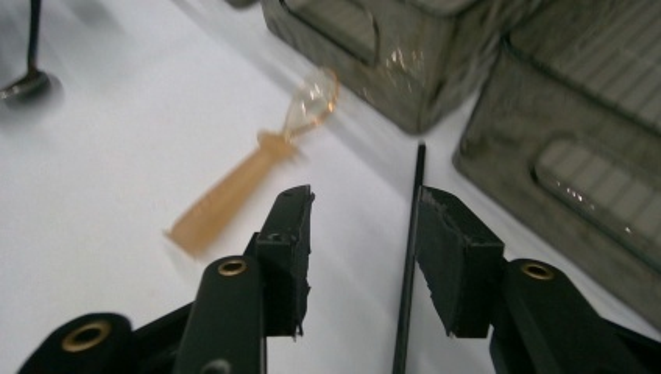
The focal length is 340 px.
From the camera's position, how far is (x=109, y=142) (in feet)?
0.69

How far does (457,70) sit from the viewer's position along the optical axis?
6.46 inches

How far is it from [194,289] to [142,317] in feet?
0.08

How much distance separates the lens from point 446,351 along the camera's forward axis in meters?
0.14

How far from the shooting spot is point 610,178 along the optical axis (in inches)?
6.73

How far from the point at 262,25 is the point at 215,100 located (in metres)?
0.08

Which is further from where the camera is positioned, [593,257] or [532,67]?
[593,257]

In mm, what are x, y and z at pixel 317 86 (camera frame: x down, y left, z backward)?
(-65, 8, -218)

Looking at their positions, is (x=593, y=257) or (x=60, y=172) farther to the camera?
(x=60, y=172)

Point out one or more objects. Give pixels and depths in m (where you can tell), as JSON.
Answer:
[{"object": "amber plastic utensil", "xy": [250, 179], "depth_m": 0.177}, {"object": "thin black chopstick", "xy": [410, 257]}]

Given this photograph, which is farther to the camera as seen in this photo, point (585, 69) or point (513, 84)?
point (585, 69)

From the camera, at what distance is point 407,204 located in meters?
0.17

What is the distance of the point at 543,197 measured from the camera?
14.1 centimetres

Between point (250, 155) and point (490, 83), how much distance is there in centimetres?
12.2

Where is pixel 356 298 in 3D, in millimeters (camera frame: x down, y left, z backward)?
(50, -12, -153)

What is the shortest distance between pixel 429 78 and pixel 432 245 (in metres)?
0.10

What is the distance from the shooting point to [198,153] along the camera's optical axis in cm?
20.1

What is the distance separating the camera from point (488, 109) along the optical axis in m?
0.14
